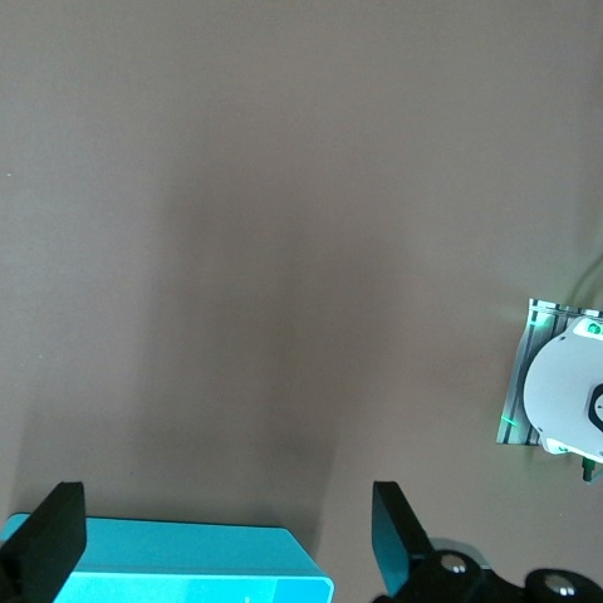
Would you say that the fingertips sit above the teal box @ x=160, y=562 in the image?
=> yes
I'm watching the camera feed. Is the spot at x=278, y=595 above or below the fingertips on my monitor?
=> below
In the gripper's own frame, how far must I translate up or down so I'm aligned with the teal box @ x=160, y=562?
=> down 19.9 cm
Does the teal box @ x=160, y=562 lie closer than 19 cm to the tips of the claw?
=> no
